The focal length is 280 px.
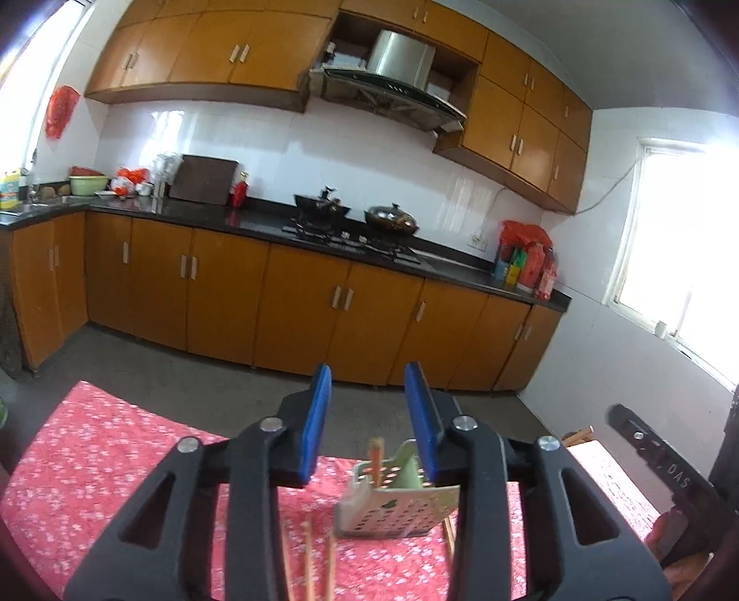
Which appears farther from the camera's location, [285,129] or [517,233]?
[517,233]

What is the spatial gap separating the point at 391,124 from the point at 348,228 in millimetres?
793

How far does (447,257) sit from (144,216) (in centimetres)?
192.4

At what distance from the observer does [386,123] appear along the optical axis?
5.211ft

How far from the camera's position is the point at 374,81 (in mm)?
1098

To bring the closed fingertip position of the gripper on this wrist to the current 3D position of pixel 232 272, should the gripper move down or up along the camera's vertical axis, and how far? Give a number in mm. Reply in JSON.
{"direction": "up", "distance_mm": 168}

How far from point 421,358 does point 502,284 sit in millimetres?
772

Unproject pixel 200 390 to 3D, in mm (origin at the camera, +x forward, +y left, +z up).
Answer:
(1153, 815, -428)

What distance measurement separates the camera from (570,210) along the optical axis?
1658 mm

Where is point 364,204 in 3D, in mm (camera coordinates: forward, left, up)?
(1762, 25, 628)

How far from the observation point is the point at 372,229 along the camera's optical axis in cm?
152.8

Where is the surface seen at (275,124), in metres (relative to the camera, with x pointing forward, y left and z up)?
(1.465, 0.588, 1.114)

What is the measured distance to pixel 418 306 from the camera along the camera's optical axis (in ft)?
4.747

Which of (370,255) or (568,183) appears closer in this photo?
(370,255)

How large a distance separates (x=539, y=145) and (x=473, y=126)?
0.547m

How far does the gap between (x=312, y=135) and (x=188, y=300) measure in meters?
1.218

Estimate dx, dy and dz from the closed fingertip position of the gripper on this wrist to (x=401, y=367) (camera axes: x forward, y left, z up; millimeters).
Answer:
(1450, -188, -339)

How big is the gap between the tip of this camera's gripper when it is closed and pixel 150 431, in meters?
0.384

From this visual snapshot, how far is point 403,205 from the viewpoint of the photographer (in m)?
1.813

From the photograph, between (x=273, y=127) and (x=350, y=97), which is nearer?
(x=350, y=97)

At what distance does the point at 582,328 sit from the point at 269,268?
196.0 cm

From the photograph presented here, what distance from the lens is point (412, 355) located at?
156.0 cm

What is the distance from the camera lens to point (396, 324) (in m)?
1.464

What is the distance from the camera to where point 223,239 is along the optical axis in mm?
1134

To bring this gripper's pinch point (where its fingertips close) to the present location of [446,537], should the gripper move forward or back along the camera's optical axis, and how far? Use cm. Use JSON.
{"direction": "forward", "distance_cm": 14.9}

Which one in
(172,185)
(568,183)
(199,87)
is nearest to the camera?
(199,87)

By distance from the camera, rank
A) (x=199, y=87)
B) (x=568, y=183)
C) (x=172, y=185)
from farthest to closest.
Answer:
(x=568, y=183)
(x=172, y=185)
(x=199, y=87)
